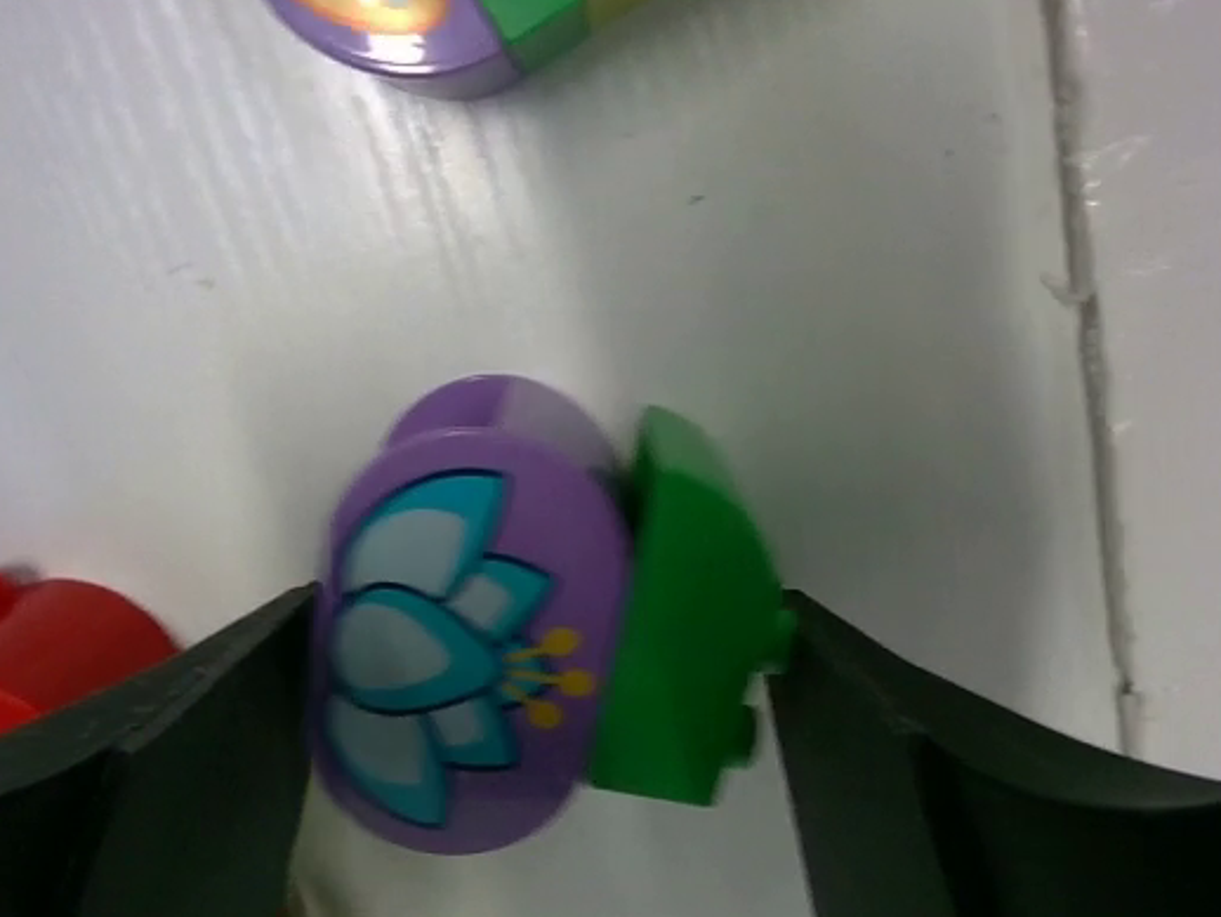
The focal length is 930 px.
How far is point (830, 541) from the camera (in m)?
0.147
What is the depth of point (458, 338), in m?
0.137
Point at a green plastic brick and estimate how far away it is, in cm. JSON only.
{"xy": [684, 616], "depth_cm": 11.3}
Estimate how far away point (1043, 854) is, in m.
0.061
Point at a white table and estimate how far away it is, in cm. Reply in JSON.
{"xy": [107, 286], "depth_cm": 13.5}
